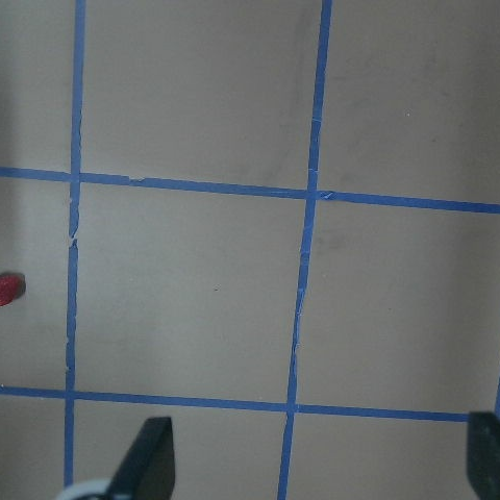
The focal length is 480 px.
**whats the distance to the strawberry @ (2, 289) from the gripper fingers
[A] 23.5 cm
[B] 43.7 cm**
[B]

